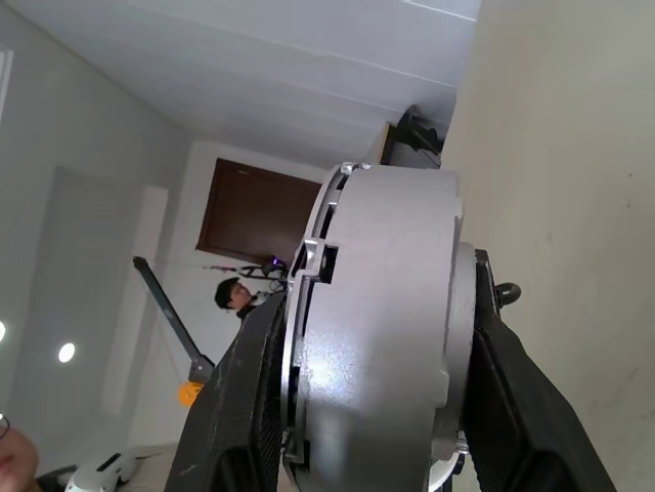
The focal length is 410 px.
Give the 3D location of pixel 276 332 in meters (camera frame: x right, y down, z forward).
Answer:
(-0.009, 0.017, 0.079)

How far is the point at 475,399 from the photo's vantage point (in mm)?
76

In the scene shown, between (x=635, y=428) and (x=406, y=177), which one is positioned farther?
(x=635, y=428)

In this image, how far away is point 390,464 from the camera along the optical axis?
7.0cm

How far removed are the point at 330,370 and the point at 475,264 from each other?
0.121 ft

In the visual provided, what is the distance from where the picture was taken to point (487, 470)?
7.0 centimetres

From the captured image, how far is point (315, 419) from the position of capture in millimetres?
73

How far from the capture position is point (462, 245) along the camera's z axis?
0.08 metres

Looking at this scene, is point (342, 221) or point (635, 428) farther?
point (635, 428)

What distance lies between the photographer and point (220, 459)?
5.9cm

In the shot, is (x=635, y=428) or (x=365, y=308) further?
(x=635, y=428)

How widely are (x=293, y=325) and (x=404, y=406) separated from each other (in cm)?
2.4

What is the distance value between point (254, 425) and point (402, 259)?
0.128ft

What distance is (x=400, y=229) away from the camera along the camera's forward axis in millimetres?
81

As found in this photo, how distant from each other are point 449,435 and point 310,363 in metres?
0.03

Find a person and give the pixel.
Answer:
(235, 296)

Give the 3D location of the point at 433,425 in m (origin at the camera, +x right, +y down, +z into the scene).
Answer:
(0.020, 0.033, 0.074)

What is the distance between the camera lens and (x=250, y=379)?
0.07m
